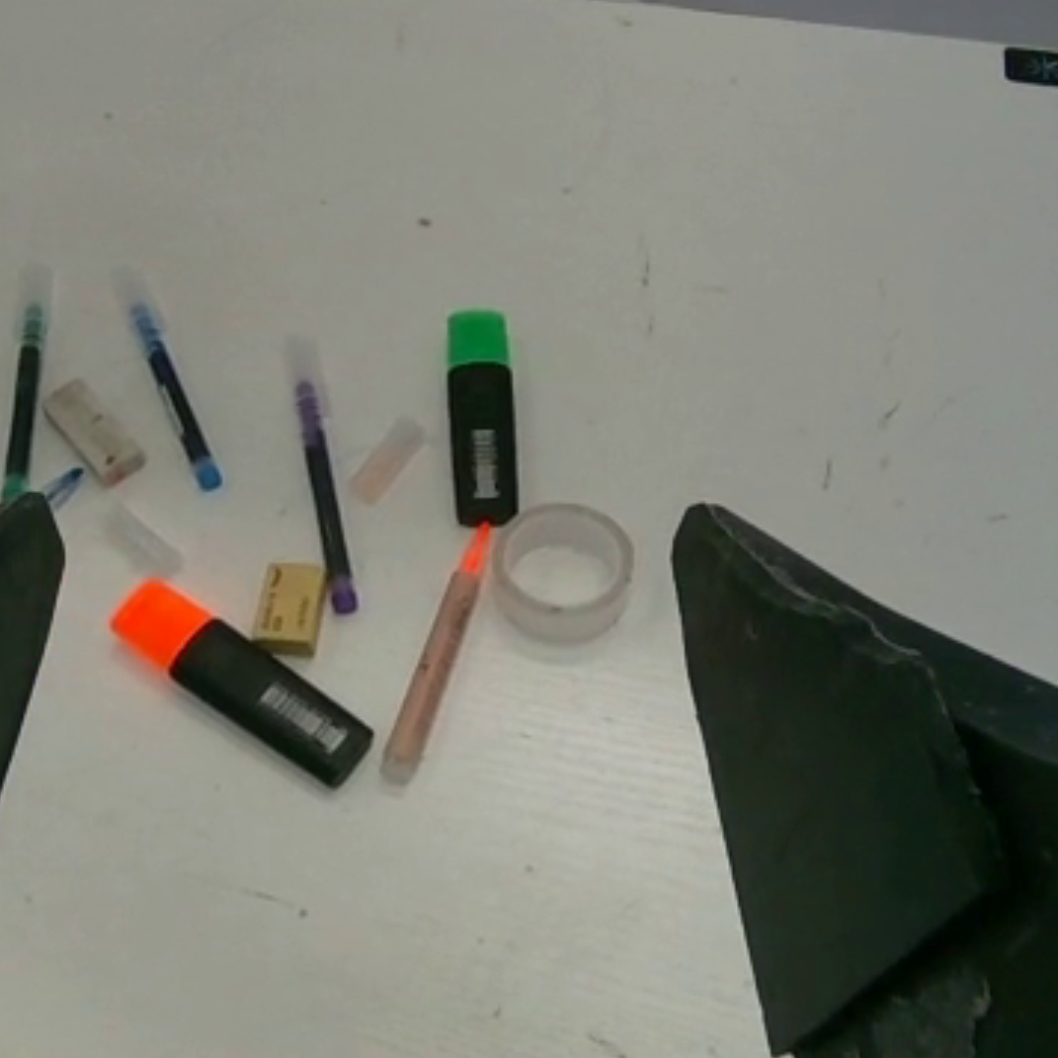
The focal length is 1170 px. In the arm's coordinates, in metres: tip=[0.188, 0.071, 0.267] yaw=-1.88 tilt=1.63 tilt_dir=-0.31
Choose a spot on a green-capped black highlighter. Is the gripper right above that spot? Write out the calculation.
Green-capped black highlighter: pixel (481, 395)
Spot straight below the gripper: (464, 1042)
Offset right in the image ≈ 0.013 m
Offset up in the image ≈ 0.237 m
Image right, in the arm's axes = (cos(yaw), sin(yaw)) = (cos(-1.88), sin(-1.88)) = (-0.304, -0.953)
Image up, in the arm's axes = (-sin(yaw), cos(yaw)) = (0.953, -0.304)
Move = offset right × image right + offset up × image up = 0.013 × (-0.304, -0.953) + 0.237 × (0.953, -0.304) = (0.222, -0.084) m
Target = tip + move = (0.188, 0.071) + (0.222, -0.084) = (0.410, -0.013) m
Distance to move = √(0.222² + (-0.084)²) = 0.237 m
Lined up (within 0.02 m)? 0.237 ≥ 0.02, so no
